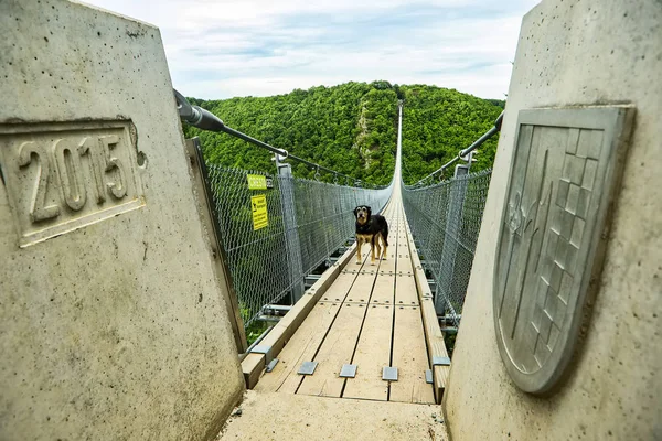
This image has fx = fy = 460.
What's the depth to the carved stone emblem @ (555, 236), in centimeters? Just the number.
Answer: 96.4
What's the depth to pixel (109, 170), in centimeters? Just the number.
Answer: 118.7
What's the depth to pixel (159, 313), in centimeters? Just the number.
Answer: 129.1
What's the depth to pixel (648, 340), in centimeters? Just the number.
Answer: 76.5
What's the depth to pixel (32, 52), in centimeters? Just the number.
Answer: 101.0
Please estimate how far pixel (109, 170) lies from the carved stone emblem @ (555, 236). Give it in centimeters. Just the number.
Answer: 107.4
